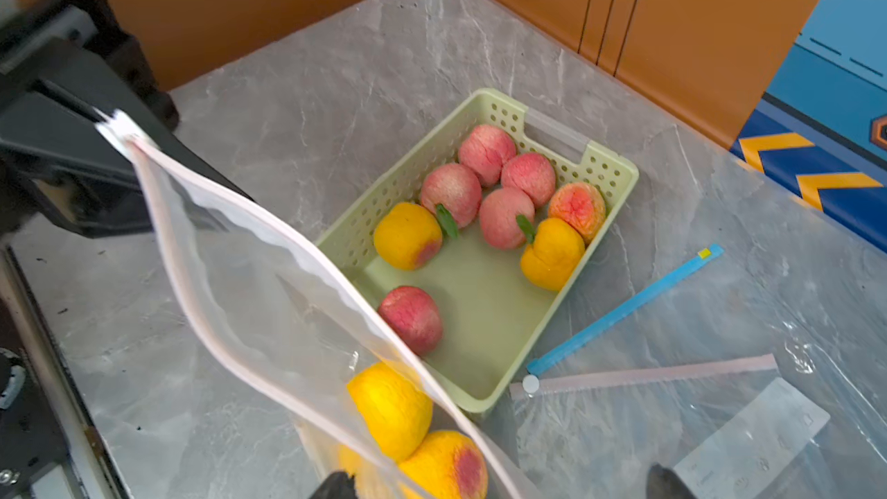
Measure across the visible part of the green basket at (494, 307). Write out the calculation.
True size ≈ 21.7 cm
Edges: (411, 149), (561, 300)
Size in pixels = √((561 - 411)² + (300 - 149)²) = 213 px
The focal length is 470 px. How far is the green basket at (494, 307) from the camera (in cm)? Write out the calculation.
Depth = focal length · true size / size in pixels = 470 · 21.7 / 213 = 47.9 cm
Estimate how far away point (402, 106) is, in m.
0.645
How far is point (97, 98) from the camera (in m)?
0.170
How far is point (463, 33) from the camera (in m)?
0.743
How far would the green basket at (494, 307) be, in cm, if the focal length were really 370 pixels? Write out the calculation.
Depth = focal length · true size / size in pixels = 370 · 21.7 / 213 = 37.7 cm
